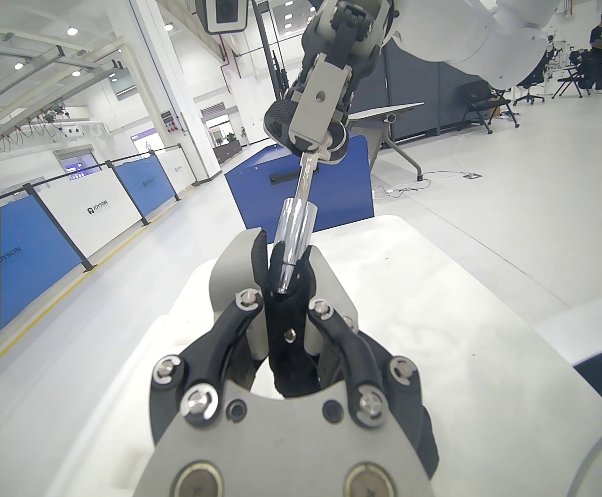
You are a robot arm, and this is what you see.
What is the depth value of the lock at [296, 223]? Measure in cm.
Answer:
around 11.8cm
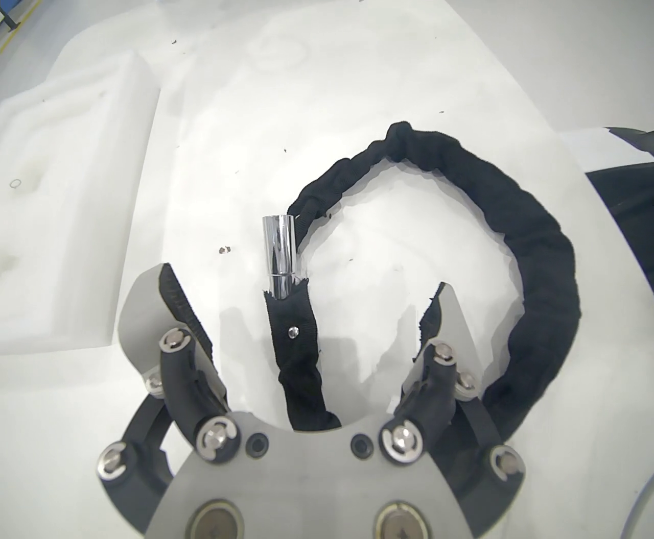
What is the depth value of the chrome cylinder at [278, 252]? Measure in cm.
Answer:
around 14.3cm
